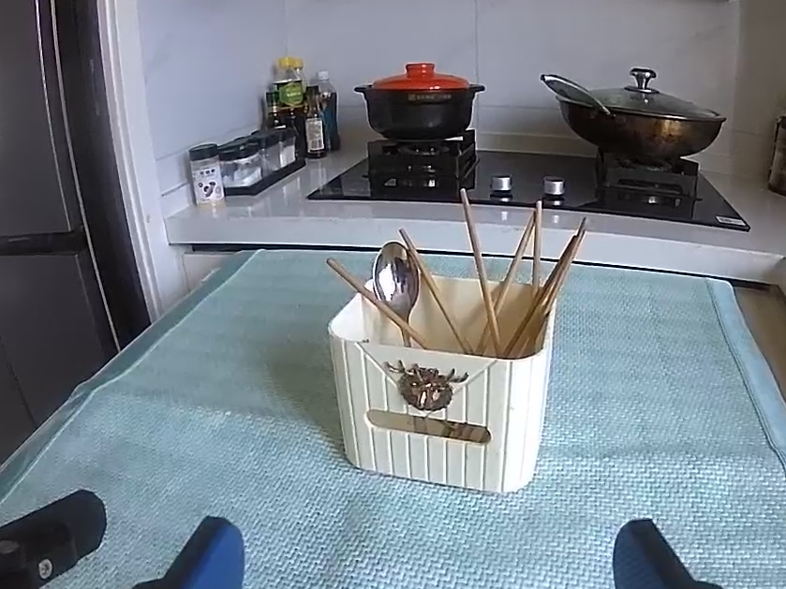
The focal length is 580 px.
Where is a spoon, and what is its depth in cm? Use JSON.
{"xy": [395, 277], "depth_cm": 49.2}
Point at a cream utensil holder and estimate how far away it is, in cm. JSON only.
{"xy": [447, 417], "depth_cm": 41.6}
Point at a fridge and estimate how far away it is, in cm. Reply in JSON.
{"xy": [0, 175], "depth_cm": 90.3}
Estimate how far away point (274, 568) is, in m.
0.386
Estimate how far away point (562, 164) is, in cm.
114.6
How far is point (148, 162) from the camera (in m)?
0.862
